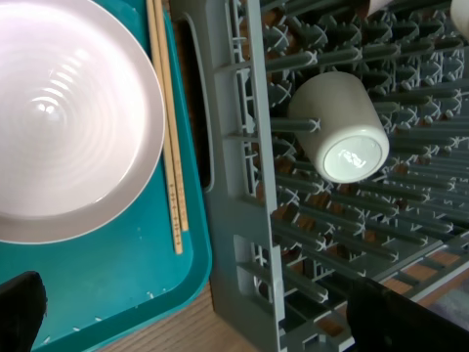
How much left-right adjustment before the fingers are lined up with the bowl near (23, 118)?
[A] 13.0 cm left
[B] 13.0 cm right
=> A
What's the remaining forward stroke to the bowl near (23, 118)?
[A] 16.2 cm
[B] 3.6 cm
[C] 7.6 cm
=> A
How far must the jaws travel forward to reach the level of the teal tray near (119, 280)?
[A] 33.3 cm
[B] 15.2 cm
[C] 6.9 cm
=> B
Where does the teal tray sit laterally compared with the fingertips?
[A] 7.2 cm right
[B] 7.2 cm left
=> B
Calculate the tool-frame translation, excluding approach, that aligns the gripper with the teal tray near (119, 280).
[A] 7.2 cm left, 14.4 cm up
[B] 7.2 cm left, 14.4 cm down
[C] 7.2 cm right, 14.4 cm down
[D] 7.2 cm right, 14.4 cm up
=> B
